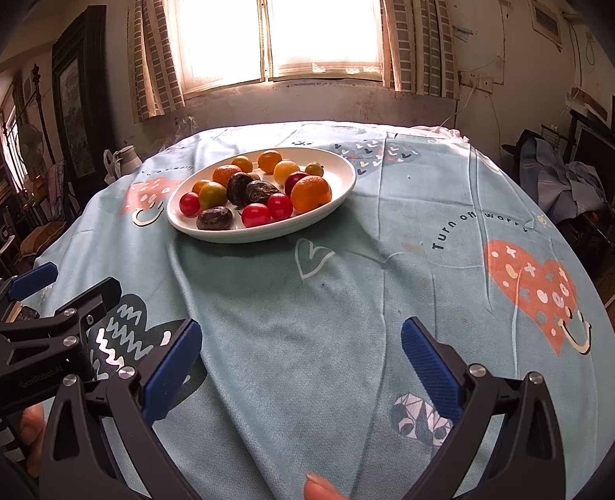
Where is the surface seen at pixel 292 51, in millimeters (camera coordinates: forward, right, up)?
(845, -66, 923)

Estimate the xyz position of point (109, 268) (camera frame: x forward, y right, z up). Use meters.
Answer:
(0.235, -0.255, -0.024)

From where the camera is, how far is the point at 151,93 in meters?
0.81

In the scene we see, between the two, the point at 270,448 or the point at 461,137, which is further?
the point at 461,137

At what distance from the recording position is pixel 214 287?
0.21 metres

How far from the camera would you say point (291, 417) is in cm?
12.6

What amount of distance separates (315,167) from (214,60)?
46.21 inches

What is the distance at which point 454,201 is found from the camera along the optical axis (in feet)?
0.92

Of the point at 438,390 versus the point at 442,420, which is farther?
the point at 442,420

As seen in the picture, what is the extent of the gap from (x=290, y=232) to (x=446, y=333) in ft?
0.55

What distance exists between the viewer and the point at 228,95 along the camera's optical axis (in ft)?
3.31

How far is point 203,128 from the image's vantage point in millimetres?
1123

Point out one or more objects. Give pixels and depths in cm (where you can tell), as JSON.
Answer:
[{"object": "fruit plate", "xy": [334, 199]}, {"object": "tablecloth", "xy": [345, 309], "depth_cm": 18.4}]

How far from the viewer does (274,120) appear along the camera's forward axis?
1.08 metres

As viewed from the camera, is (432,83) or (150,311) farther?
(432,83)

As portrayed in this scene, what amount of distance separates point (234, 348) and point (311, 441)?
0.09m

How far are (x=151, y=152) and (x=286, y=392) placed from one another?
63.86 inches

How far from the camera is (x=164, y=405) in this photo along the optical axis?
6.2cm
